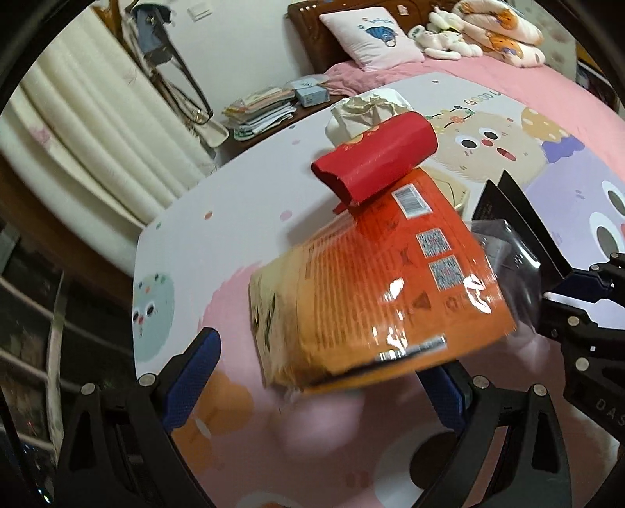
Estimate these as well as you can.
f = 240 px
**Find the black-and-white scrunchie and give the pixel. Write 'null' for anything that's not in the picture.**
null

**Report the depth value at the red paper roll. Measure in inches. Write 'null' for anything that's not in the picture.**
5.1 inches

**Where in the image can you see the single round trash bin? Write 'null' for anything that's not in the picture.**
null

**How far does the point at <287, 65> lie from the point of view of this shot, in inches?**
33.9 inches

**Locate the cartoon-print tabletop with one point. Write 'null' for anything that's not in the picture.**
<234, 195>

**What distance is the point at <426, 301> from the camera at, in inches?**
3.4 inches

